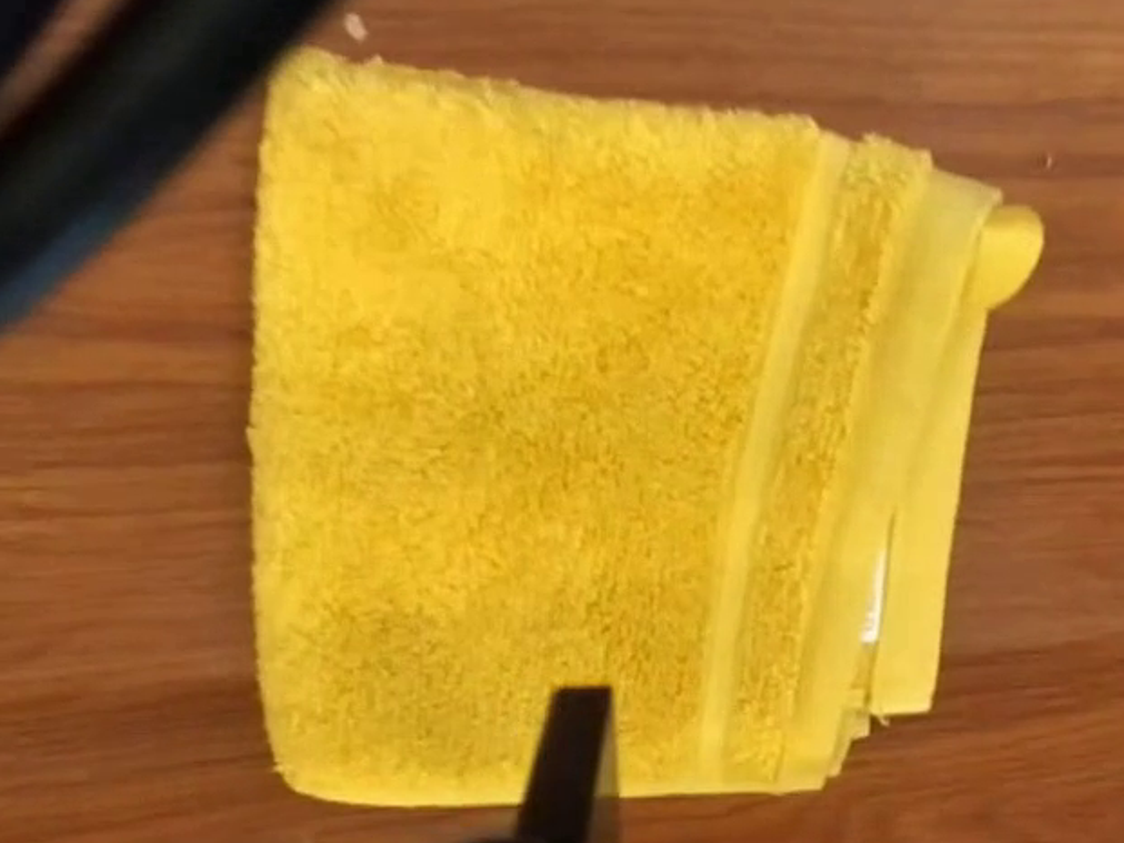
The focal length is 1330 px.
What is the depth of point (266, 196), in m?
0.30
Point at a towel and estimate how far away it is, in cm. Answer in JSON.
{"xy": [625, 308], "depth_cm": 31.3}
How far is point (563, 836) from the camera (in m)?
0.12
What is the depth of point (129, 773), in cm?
36.5
